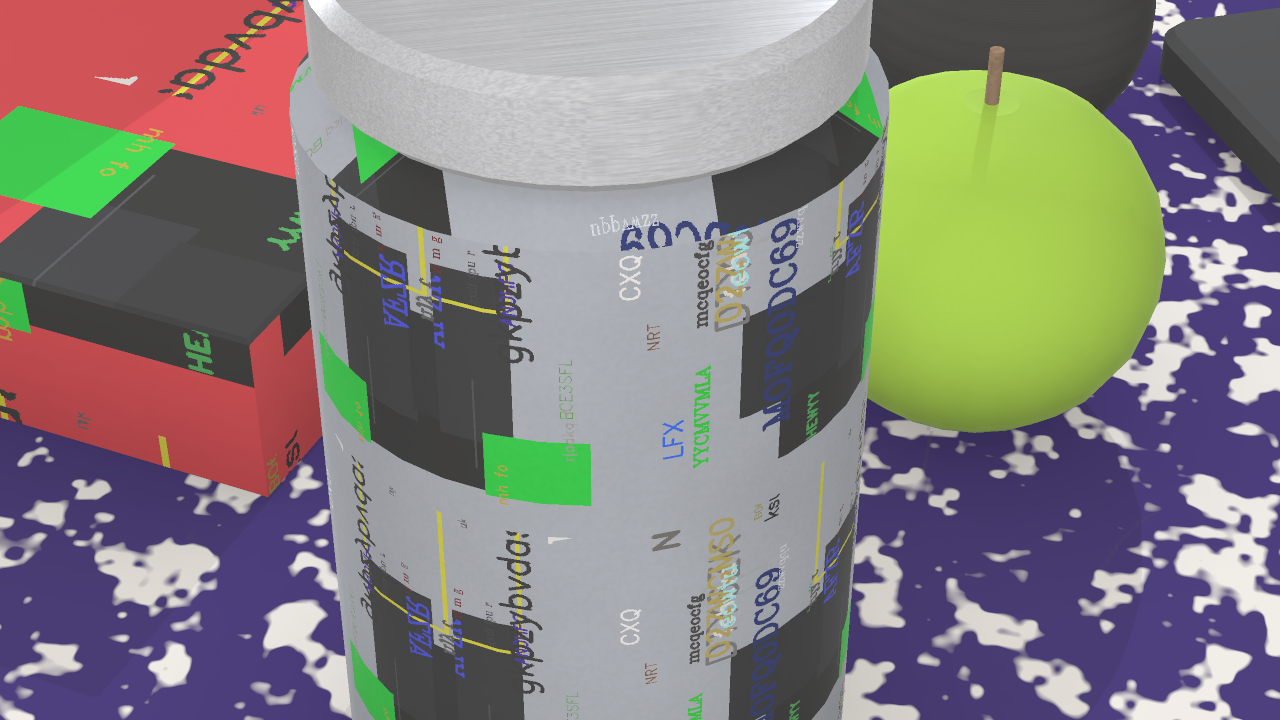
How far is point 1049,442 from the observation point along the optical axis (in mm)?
415

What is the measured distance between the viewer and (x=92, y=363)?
40.0 cm

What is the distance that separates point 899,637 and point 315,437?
113 mm

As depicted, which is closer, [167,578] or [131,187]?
[167,578]

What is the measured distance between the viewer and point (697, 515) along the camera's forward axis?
0.941ft

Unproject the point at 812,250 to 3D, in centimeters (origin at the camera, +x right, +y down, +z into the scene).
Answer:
(2.1, -1.3, 27.4)

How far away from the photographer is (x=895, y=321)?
385 mm

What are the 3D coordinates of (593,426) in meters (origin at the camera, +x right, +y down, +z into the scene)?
(-0.006, 0.008, 0.275)

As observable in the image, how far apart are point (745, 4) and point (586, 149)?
0.028 m

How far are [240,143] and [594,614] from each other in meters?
0.172

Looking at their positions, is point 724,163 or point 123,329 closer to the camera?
point 724,163

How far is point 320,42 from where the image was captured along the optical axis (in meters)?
0.270

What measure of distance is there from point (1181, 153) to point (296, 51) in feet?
0.629

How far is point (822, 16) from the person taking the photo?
264mm

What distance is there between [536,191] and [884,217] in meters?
0.133

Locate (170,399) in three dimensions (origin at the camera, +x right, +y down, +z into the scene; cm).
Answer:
(-8.2, 0.7, 39.7)

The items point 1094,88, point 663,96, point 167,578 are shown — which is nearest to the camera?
point 663,96

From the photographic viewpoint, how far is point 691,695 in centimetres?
30.6

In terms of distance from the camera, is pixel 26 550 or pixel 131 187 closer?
pixel 26 550

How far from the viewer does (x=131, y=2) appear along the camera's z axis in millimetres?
477

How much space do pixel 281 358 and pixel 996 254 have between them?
12.3 centimetres

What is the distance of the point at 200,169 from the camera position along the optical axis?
424 mm

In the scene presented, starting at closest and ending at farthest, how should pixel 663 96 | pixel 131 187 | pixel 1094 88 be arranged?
pixel 663 96
pixel 131 187
pixel 1094 88
